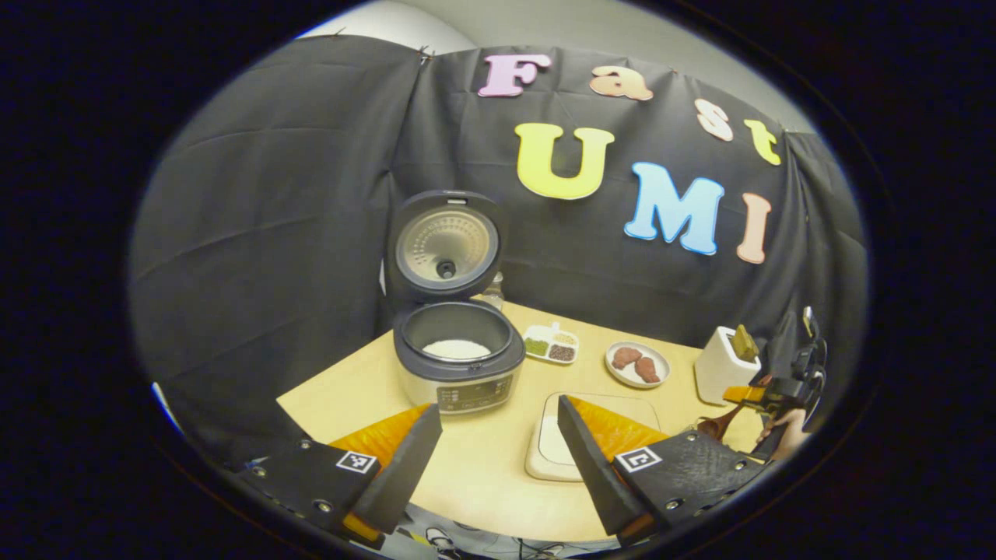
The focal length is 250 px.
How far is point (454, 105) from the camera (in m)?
0.77
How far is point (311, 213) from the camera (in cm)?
67.6
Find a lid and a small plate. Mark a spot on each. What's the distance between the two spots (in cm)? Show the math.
Lid: at (447, 224), depth ≈ 46.6 cm
Small plate: at (624, 374), depth ≈ 58.5 cm
Difference across the image ≈ 61.0 cm
Depth difference = 58.5 − 46.6 = 11.9 cm
Distance = √(difference across the image² + depth difference²) = √(61.0² + 11.9²) = 62.1 cm
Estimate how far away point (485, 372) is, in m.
0.37
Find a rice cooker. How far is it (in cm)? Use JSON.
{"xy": [457, 341], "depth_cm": 57.5}
